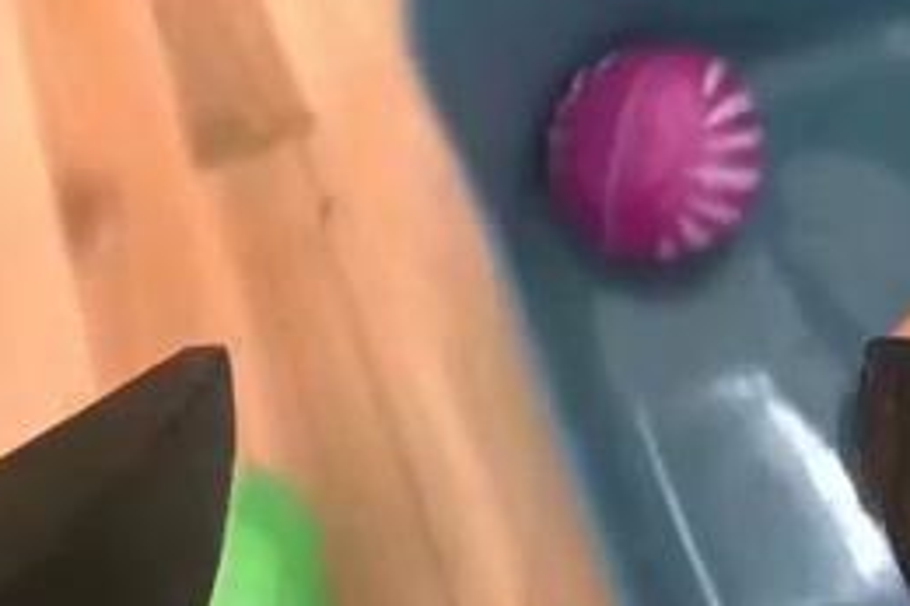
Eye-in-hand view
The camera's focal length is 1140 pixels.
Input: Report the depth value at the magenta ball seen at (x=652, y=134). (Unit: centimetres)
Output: 27.2 cm.
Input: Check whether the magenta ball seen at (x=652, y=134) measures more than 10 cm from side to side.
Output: No.
